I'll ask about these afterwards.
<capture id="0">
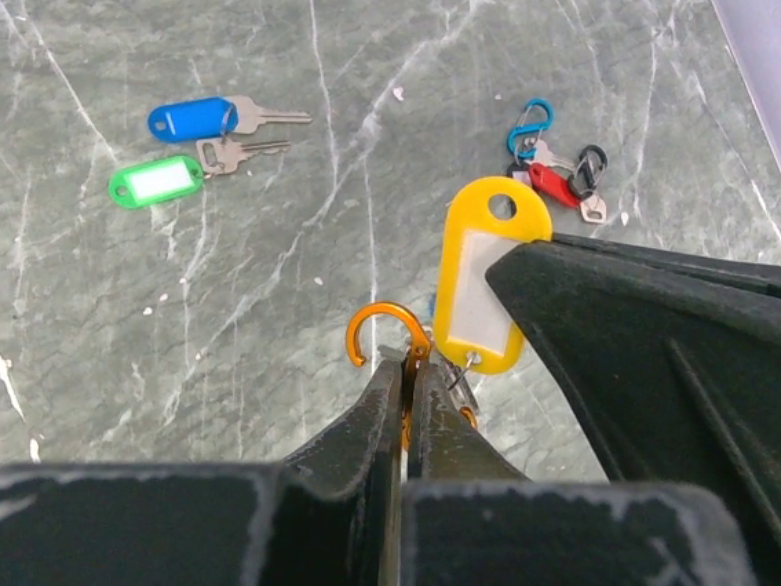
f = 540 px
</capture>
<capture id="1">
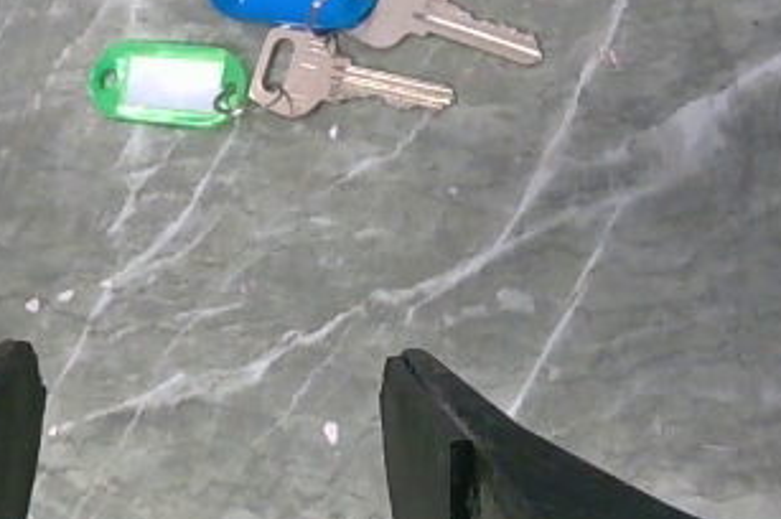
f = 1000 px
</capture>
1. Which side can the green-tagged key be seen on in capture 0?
left
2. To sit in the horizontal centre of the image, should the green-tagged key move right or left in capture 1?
right
